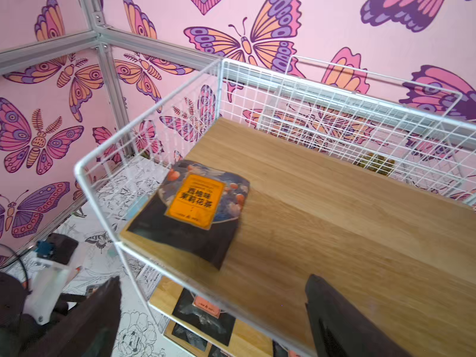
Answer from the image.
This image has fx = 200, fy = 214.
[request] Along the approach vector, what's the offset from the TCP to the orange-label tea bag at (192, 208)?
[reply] Approx. 7.3 centimetres.
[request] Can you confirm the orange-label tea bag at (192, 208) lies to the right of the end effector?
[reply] No.
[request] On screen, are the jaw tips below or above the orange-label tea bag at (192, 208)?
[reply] Below.
